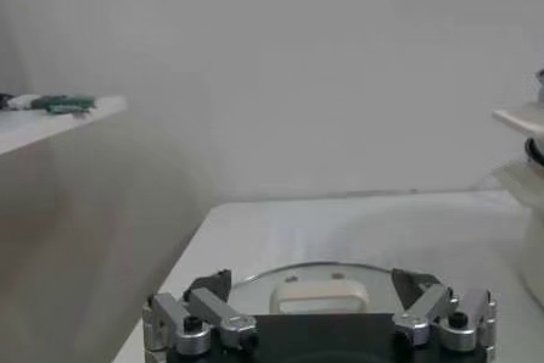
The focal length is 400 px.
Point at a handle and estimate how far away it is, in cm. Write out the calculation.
Pixel: (314, 296)
Endpoints: (270, 297), (367, 296)
Size in pixels = √((367 − 270)² + (297 − 296)²) = 97 px
Real size ≈ 8.4 cm
Distance = focal length × real size ÷ size in pixels = 400 × 8.4 ÷ 97 = 34.6 cm
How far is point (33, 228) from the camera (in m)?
0.790
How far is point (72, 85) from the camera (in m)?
0.692
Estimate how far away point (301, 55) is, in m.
0.637
